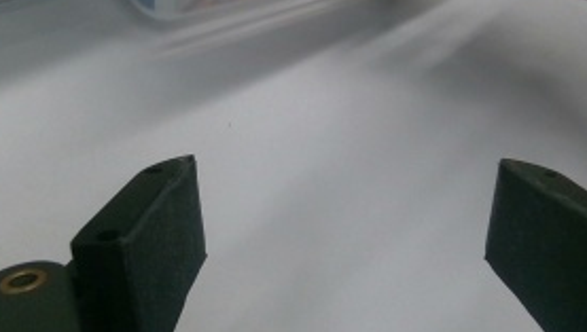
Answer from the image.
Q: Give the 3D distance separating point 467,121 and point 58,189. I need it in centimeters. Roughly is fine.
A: 19 cm
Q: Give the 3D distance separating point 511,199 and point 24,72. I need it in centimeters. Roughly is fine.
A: 19 cm
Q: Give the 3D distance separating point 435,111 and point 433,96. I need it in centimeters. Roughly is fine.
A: 1 cm
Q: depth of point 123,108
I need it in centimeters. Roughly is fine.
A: 20 cm
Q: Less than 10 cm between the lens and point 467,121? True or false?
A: false
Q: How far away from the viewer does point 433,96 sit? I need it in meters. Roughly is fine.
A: 0.25 m
